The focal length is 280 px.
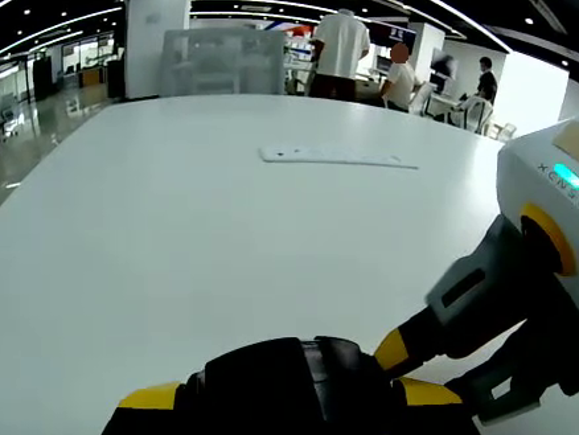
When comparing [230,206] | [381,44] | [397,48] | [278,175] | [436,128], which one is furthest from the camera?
[381,44]

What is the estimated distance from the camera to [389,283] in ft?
0.770

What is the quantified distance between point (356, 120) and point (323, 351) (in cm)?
73.7

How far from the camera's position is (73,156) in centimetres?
40.0

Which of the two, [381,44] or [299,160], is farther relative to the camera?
[381,44]

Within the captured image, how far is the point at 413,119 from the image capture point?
950 millimetres

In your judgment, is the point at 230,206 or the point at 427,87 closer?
the point at 230,206

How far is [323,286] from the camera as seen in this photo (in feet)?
0.735

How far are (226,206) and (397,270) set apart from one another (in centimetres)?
19.0

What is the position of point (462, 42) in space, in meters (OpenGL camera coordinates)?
(3.853, 4.182, -4.672)

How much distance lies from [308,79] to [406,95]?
4.153 ft

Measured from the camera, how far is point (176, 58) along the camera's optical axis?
2.826 ft

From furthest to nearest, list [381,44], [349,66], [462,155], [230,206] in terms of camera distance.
[381,44] > [349,66] > [462,155] > [230,206]

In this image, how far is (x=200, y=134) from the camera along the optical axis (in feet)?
1.640

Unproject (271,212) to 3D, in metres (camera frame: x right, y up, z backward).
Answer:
(-0.020, 0.006, -0.306)

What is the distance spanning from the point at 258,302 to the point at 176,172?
24.2cm

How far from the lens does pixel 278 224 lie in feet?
0.950

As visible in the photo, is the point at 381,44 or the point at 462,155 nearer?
the point at 462,155

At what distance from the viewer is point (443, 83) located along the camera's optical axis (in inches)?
158.31

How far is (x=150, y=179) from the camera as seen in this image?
0.343 m

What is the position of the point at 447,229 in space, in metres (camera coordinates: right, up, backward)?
(0.206, -0.011, -0.327)

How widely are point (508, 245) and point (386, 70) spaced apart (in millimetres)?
4104

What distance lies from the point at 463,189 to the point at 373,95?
11.118 ft
